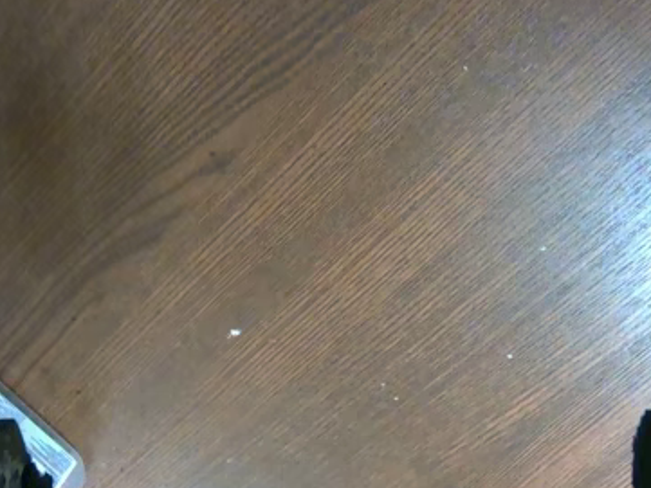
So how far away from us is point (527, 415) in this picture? 29.4 centimetres.
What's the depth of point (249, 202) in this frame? 27.5 centimetres.
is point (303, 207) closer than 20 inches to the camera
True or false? True.
